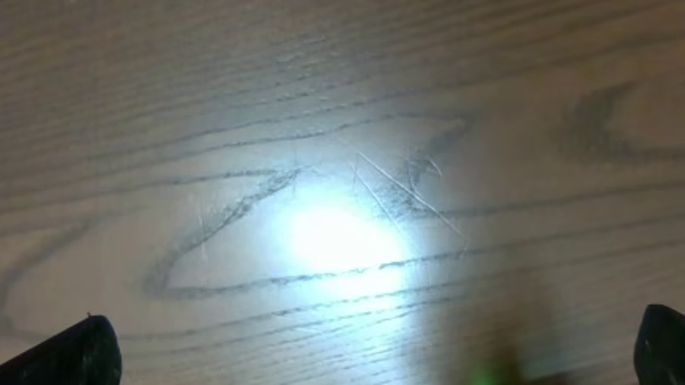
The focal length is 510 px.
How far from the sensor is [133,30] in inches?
9.03

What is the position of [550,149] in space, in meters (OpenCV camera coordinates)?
(0.101, -0.021, 0.243)

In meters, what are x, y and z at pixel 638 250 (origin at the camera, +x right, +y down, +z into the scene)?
(0.157, 0.031, 0.264)

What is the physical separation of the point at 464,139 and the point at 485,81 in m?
0.029

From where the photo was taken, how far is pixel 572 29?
0.220 m

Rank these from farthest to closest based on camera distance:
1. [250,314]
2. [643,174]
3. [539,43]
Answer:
[250,314]
[643,174]
[539,43]

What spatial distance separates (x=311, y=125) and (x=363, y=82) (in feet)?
0.105

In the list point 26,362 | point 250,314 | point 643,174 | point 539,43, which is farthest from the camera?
point 250,314

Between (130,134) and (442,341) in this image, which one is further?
(442,341)

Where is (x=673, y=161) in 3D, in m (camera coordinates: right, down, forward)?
(0.163, -0.015, 0.243)

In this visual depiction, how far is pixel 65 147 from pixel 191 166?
61 millimetres

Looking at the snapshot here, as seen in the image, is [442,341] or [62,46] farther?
[442,341]

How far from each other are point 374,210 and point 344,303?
5.9 centimetres

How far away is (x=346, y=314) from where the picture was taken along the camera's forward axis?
0.287m

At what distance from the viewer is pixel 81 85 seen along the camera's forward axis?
0.240m

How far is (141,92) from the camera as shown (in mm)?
241

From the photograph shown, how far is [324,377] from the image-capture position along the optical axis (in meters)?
0.305

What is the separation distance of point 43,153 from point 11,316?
0.339ft

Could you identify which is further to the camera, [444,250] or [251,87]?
[444,250]

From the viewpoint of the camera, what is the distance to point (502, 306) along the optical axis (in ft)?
0.920

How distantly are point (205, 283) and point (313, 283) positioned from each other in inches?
2.28

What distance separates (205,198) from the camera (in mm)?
261

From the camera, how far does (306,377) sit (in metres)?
0.305
